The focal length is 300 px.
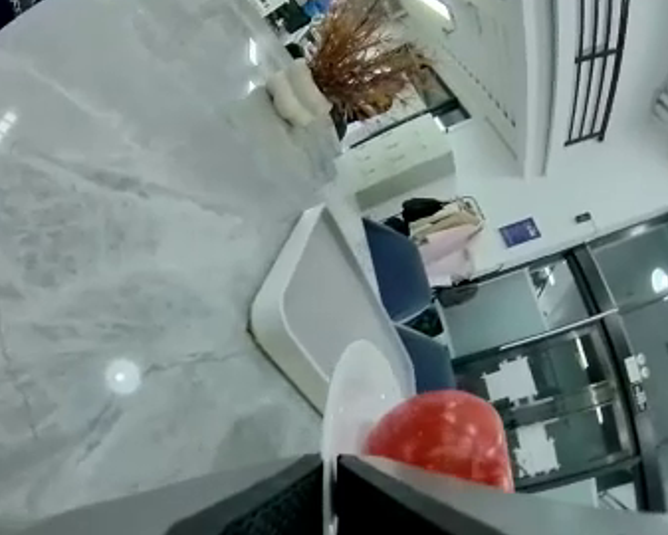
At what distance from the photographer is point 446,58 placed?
4869 mm

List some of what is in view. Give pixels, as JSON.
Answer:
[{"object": "plate", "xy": [357, 385]}, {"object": "apple", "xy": [439, 430]}]

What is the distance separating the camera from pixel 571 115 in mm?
2961

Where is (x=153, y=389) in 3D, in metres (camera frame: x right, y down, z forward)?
(-0.099, 0.064, 0.140)

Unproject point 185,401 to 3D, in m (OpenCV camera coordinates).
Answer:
(-0.088, 0.077, 0.154)

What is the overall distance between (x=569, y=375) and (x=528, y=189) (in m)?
2.31

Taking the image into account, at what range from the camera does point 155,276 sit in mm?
171

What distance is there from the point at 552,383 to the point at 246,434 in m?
3.76

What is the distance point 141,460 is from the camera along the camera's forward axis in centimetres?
11.5

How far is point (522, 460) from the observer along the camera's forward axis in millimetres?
2545

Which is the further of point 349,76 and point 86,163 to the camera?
point 349,76

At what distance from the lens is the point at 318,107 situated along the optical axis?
1.639ft

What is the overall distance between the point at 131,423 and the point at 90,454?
0.088 feet

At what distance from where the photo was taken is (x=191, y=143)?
25.2 centimetres

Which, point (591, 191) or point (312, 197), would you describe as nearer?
point (312, 197)

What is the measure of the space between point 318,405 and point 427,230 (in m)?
3.26

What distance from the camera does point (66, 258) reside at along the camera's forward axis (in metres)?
0.12

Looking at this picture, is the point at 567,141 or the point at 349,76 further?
the point at 567,141
